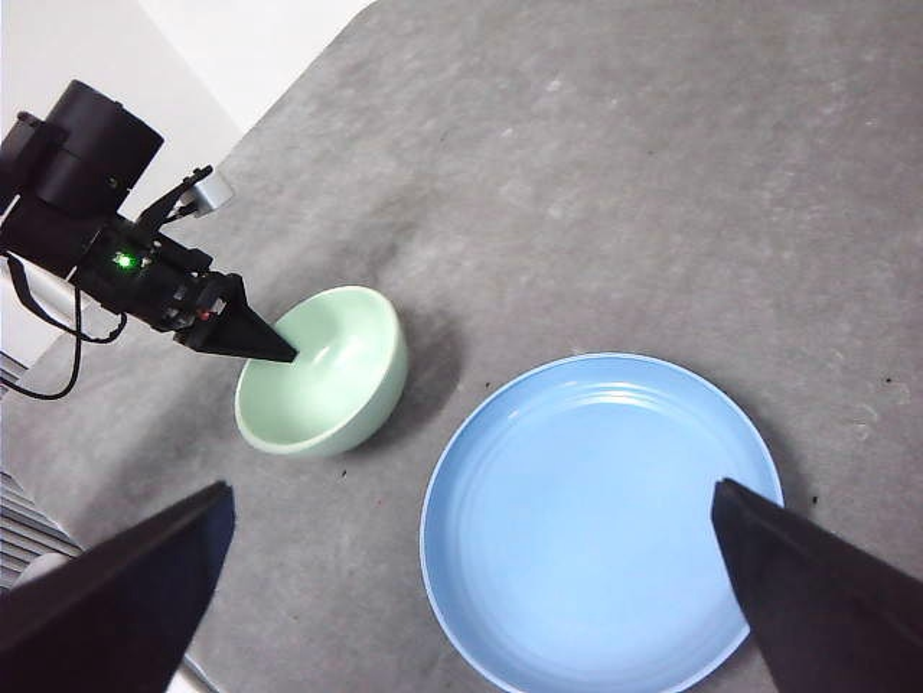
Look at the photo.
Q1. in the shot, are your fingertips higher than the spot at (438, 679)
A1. yes

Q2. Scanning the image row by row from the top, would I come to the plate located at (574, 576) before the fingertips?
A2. no

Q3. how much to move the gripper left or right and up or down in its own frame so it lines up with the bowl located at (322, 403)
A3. 116 mm to the left; 151 mm down

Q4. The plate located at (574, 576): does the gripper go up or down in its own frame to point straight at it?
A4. down

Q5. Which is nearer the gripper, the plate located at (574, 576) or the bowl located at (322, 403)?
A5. the plate

